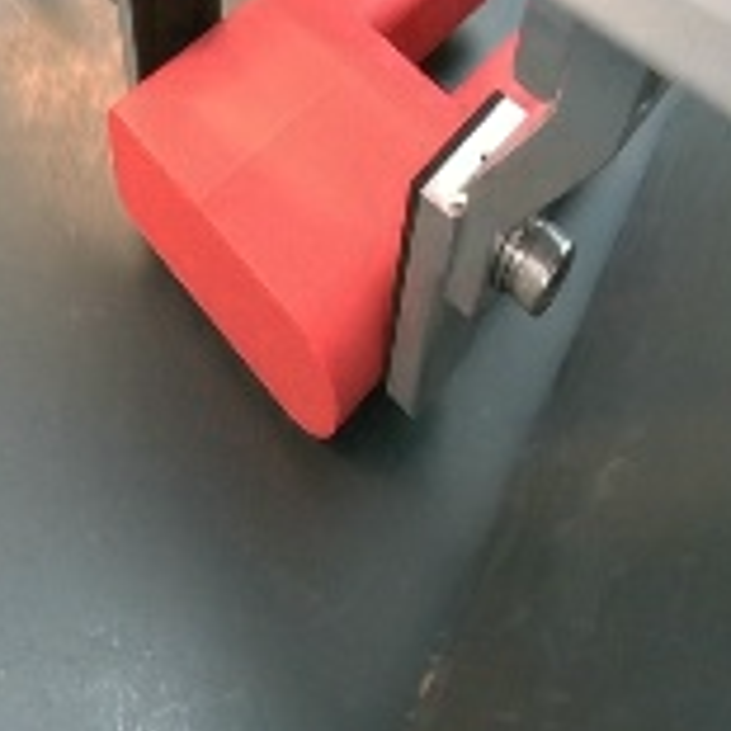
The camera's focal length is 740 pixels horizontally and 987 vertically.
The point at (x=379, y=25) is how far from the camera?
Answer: about 16.9 cm
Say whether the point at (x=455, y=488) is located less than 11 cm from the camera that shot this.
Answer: nope
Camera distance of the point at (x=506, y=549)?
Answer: about 12.8 cm
